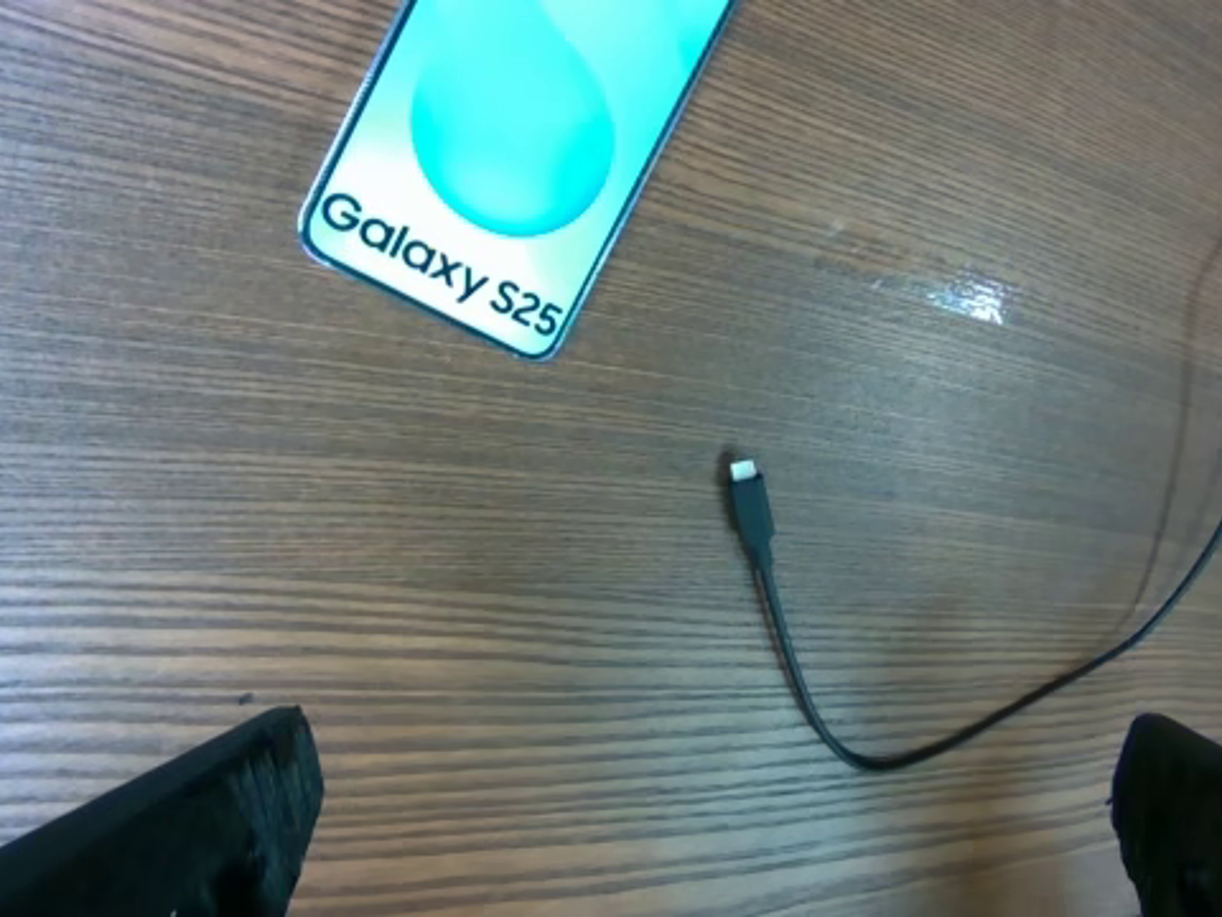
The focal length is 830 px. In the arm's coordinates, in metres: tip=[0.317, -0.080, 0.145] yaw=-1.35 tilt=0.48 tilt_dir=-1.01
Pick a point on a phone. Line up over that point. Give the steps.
Phone: pixel (520, 98)
Spot straight below the gripper: (476, 426)
Gap right in the picture ≈ 0.016 m
Gap up in the picture ≈ 0.087 m
Picture right, in the arm's axes = (cos(yaw), sin(yaw)) = (cos(-1.35), sin(-1.35)) = (0.219, -0.976)
Picture up, in the arm's axes = (-sin(yaw), cos(yaw)) = (0.976, 0.219)
Move = gap right × picture right + gap up × picture up = 0.016 × (0.219, -0.976) + 0.087 × (0.976, 0.219) = (0.088, 0.003) m
Target = tip + move = (0.317, -0.080) + (0.088, 0.003) = (0.405, -0.077) m
Distance to move = √(0.088² + 0.003²) = 0.088 m
Lined up before moving (within 0.02 m)? 0.088 ≥ 0.02, so no
